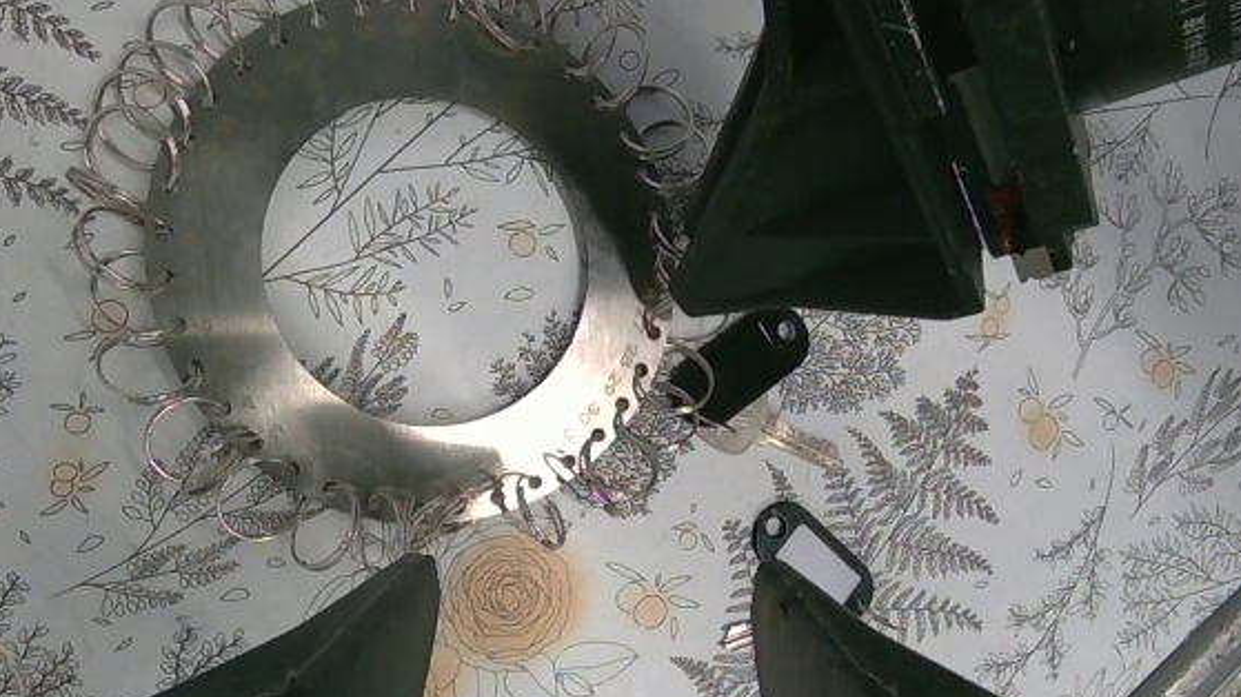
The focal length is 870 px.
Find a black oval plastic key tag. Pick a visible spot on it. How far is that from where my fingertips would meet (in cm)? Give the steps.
Where the fingertips would meet: pixel (582, 577), depth ≈ 14.9 cm
Black oval plastic key tag: pixel (764, 345), depth ≈ 26.4 cm
Ahead = object depth - fingertip depth = 26.4 - 14.9 = 11.5 cm
Right of the fingertips ≈ 5.3 cm
Down from the fingertips ≈ -5.7 cm
Total distance = √(ahead² + right² + down²) = √(11.5² + 5.3² + (-5.7)²) = 13.9 cm
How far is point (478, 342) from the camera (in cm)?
24.0
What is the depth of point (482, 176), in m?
0.237
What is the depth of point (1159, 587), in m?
0.322
